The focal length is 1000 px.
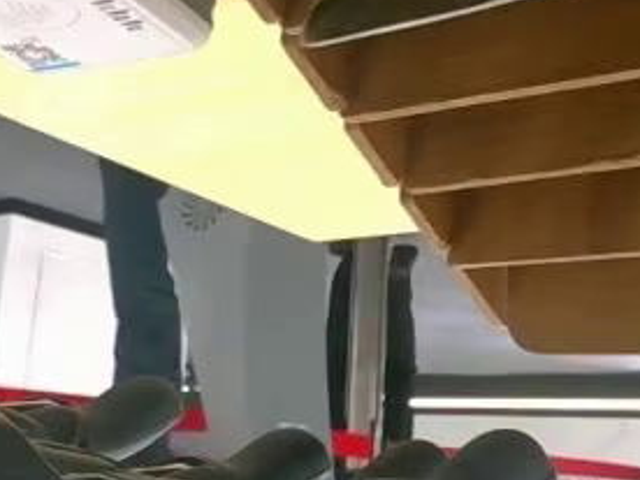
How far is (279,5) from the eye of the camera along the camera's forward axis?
7.56 inches

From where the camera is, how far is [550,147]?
20.8 cm

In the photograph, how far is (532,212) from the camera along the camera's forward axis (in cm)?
23.4

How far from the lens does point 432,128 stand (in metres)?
0.225

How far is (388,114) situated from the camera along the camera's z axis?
203 mm

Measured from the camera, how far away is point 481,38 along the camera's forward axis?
0.197m

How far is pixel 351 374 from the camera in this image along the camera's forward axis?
79.05 inches

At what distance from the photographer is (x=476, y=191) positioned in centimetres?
24.2
